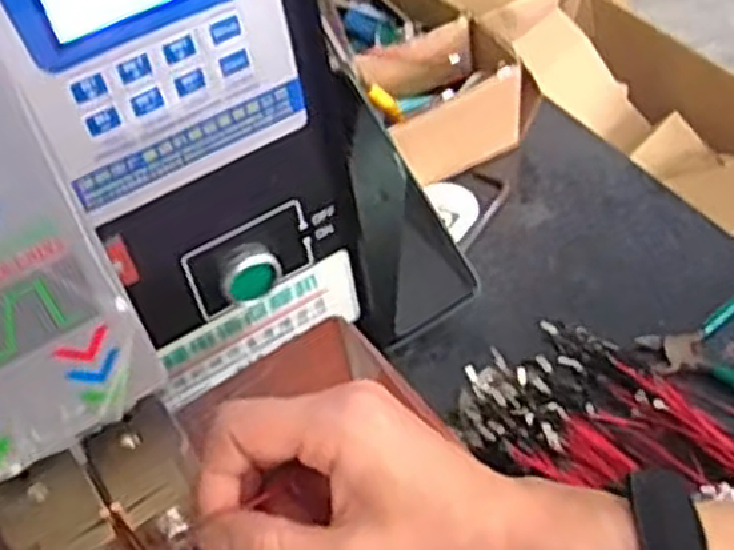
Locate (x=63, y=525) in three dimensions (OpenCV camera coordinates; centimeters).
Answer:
(-8.8, 7.4, 29.2)

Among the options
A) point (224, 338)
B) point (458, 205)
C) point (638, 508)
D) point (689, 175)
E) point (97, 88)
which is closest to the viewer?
point (638, 508)

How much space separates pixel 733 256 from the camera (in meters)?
0.619

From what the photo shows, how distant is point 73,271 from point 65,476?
0.084 metres

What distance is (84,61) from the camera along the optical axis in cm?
35.7

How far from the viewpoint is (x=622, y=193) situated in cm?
67.0

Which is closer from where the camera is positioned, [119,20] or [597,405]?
[119,20]

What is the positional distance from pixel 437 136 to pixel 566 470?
0.902 ft

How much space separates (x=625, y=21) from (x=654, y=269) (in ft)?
2.950

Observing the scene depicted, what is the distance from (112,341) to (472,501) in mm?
131

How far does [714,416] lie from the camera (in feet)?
1.748

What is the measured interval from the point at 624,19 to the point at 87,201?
1.186 meters

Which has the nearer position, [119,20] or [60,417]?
[60,417]

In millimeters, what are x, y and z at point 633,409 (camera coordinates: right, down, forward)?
(155, 78, 542)

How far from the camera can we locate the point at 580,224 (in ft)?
2.147

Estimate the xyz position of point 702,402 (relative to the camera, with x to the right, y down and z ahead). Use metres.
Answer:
(0.196, 0.074, 0.540)

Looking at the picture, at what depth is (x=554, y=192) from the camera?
678mm

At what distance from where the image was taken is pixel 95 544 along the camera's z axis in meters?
0.287

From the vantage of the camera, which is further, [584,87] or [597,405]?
[584,87]

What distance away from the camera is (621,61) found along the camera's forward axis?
1.419 m

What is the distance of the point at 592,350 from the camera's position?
576 millimetres

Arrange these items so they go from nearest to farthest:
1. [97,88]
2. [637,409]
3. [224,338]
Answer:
[97,88] < [224,338] < [637,409]

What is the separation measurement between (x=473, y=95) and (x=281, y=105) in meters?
0.272
